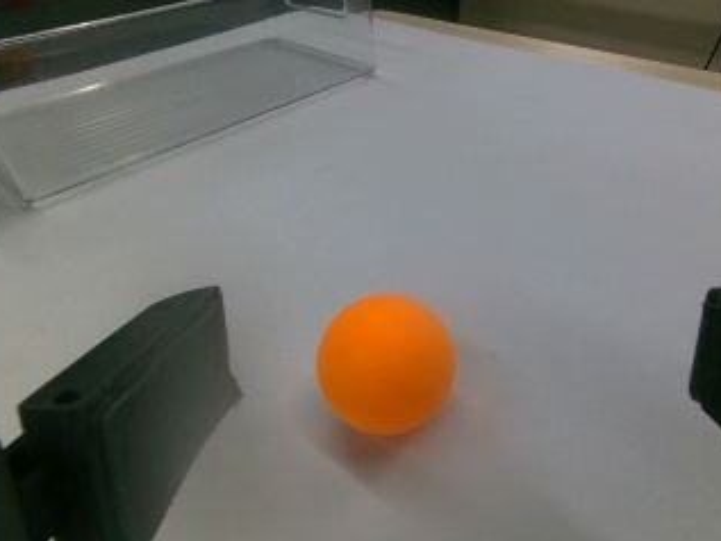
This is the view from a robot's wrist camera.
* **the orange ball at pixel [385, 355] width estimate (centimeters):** 3.7
